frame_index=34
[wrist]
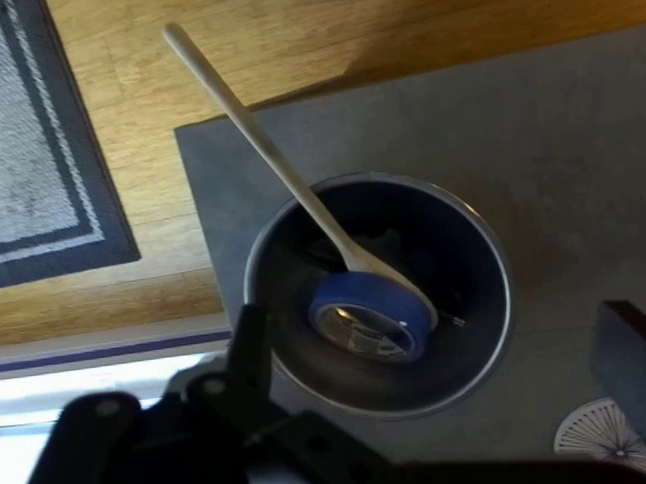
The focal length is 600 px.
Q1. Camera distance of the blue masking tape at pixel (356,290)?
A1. 17.1 in or so.

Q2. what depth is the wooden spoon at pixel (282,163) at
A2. Roughly 15.5 in from the viewpoint.

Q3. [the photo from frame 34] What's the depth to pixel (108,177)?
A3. I'd estimate 56.4 in.

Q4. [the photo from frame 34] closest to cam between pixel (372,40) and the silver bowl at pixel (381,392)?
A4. The silver bowl at pixel (381,392) is closer.

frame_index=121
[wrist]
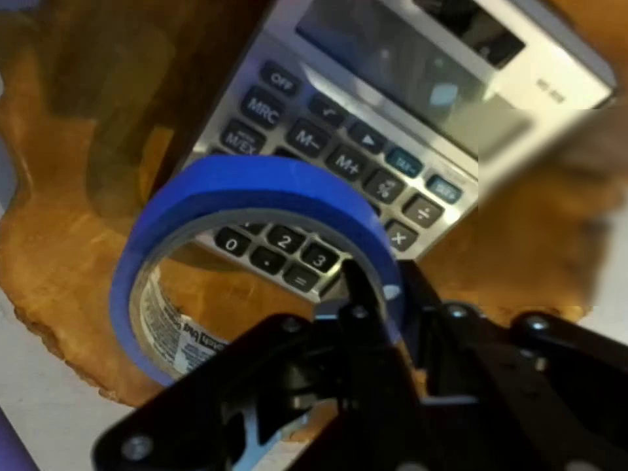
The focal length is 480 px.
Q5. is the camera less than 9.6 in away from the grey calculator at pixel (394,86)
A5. Yes

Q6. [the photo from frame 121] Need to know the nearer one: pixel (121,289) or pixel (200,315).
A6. It's pixel (121,289).

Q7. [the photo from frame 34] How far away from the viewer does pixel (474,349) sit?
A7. It's roughly 17.7 in from the lens.

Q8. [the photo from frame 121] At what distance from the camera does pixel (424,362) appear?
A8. Approximately 5.4 in.

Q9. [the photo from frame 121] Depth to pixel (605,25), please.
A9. Roughly 6.2 in.

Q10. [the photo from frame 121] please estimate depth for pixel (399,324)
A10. Approximately 6.1 in.

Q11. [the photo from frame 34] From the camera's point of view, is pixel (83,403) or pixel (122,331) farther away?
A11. The farther one is pixel (122,331).

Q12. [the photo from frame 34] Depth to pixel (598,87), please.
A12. Its depth is about 16.8 in.

